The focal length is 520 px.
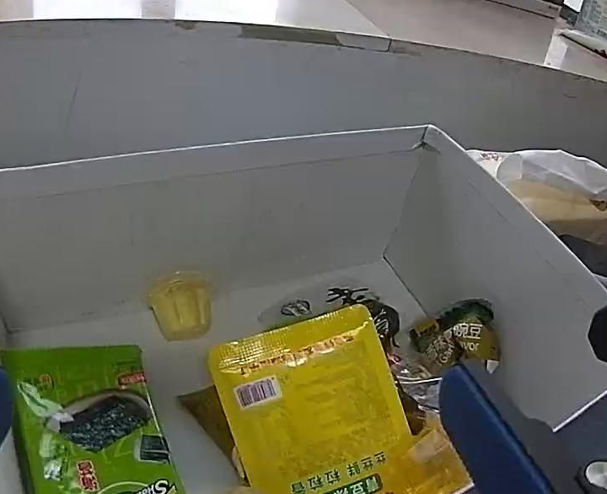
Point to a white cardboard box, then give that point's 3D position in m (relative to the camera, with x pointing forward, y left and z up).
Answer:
(206, 171), at (0.270, 0.051, 0.040)

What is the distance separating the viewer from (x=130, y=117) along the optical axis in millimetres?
423

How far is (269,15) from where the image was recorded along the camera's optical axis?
0.43 metres

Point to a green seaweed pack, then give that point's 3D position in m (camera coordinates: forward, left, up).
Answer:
(93,483), at (0.205, 0.092, -0.110)

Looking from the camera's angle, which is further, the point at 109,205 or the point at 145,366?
the point at 145,366

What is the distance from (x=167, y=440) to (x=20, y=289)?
0.12 meters

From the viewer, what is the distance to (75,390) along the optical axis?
0.24 metres

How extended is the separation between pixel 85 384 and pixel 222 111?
28.1 centimetres

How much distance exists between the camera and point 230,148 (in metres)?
0.27

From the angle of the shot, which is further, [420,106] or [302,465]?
[420,106]

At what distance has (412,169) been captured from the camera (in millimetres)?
348

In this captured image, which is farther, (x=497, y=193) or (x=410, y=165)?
(x=410, y=165)

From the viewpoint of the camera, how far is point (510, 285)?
294 millimetres

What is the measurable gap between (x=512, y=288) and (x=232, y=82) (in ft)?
0.93

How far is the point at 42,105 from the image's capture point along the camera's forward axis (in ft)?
1.28

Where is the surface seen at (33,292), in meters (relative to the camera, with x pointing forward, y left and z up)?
(0.265, 0.152, -0.028)

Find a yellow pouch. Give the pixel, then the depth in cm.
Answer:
(320,432), 23.7 cm

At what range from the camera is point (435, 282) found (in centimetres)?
35.3

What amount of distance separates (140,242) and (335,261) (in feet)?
0.49

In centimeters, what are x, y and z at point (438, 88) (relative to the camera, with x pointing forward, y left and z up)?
(49.0, -13.9, 15.5)
